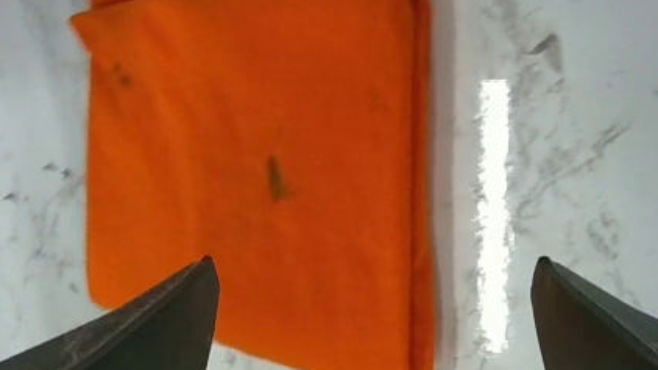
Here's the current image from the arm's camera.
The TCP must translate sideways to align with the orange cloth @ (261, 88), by 52 mm left.
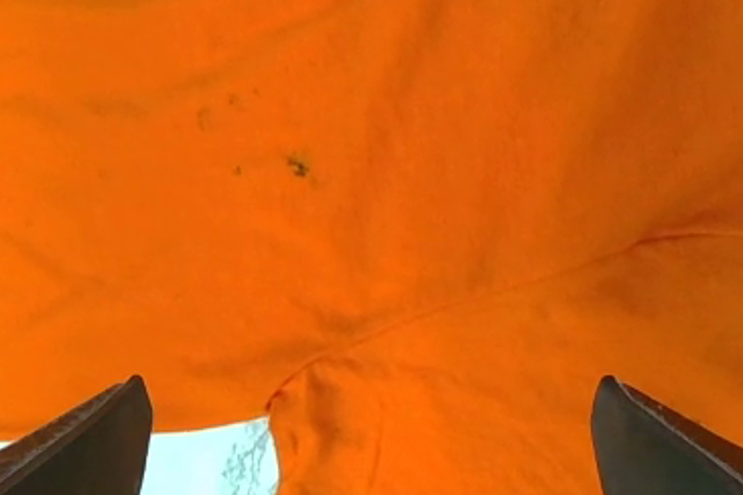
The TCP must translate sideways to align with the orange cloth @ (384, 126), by 5 mm right.
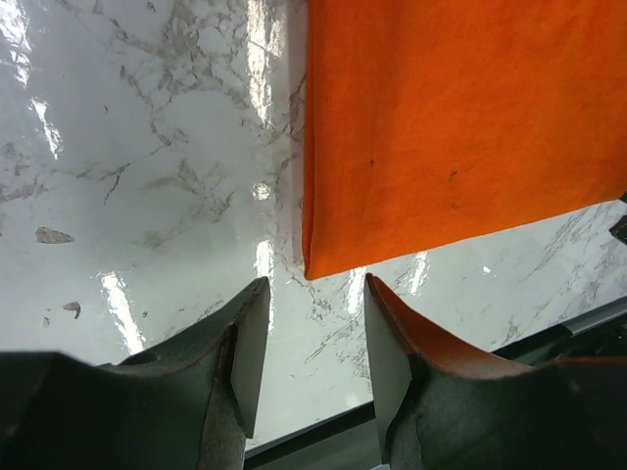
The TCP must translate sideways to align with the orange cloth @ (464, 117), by 61 mm right.
